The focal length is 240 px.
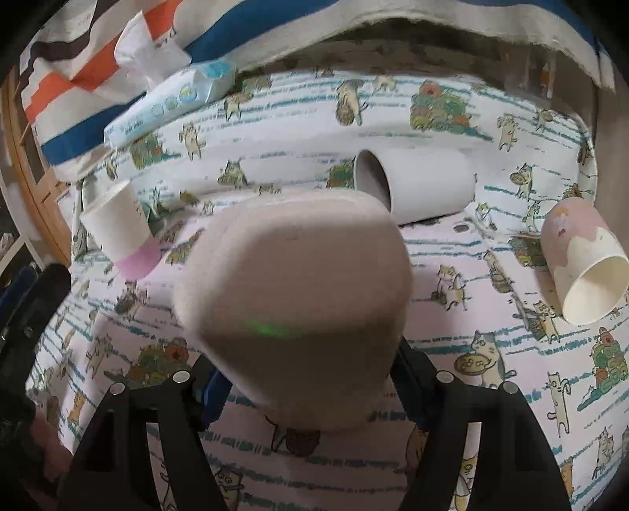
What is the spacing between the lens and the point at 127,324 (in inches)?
7.37

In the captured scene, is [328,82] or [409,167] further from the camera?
[328,82]

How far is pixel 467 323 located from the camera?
0.469 feet

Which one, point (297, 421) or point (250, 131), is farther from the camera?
point (250, 131)

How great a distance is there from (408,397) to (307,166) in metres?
0.254

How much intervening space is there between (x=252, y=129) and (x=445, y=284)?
0.815 ft

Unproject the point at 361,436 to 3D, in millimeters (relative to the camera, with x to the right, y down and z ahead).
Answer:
(25, 93, 105)

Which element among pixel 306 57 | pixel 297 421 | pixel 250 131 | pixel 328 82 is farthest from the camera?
pixel 306 57

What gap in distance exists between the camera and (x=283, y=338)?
53 mm

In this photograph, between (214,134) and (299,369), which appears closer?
(299,369)

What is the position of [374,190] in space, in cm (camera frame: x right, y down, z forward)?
(6.7, -8.2, 25.4)

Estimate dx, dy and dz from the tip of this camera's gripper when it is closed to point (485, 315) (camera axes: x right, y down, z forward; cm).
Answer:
(12.5, 0.1, 1.3)

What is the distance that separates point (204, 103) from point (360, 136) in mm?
194

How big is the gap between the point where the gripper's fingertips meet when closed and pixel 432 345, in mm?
78

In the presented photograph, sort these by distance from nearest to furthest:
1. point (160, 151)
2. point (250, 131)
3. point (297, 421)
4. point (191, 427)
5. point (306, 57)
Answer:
point (191, 427)
point (297, 421)
point (250, 131)
point (160, 151)
point (306, 57)

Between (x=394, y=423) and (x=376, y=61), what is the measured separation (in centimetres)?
43.8

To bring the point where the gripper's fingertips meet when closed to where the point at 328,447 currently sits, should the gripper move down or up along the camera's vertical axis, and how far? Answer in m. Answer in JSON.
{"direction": "down", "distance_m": 0.062}

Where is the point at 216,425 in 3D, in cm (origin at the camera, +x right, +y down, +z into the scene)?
(-6.0, 9.9, 11.7)

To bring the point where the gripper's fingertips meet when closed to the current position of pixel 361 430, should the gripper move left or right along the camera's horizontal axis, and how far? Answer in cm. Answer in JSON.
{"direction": "right", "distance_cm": 2.4}

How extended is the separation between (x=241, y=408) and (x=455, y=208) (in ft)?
0.846

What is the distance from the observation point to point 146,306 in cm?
20.4

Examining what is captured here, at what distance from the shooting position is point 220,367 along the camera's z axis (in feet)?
0.211

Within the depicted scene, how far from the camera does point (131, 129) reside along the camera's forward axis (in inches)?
8.90

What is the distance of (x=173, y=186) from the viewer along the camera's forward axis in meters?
0.295

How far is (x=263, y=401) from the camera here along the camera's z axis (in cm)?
8.2

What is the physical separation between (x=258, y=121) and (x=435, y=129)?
0.194 m

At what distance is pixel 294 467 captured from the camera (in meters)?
0.096
